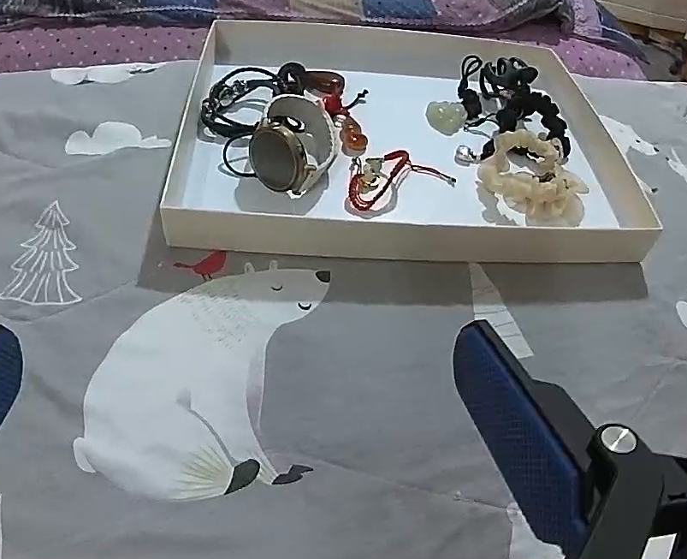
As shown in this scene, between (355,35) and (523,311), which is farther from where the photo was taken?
(355,35)

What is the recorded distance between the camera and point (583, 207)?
1.210ft

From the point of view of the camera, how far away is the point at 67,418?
0.746ft

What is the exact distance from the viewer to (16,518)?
191 mm

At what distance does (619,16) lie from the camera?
93.33 inches

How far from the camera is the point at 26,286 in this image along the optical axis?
0.266 metres

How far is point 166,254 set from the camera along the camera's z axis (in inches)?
11.68

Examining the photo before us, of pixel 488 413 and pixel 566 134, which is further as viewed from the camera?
pixel 566 134

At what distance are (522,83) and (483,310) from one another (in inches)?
8.63

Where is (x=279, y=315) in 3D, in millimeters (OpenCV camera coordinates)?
(-34, 19, 284)

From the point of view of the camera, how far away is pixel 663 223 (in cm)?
37.0

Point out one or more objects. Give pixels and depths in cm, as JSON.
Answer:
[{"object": "shallow white tray", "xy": [405, 239], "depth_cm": 30.1}, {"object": "worktop", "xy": [62, 533], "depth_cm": 19.3}]

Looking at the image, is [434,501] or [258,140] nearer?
[434,501]

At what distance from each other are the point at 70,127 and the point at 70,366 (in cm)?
20.6

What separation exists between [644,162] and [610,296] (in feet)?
0.560

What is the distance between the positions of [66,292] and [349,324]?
15.9 centimetres

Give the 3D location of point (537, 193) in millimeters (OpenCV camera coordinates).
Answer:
(138, -55, 351)

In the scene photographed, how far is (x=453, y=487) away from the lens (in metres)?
0.238
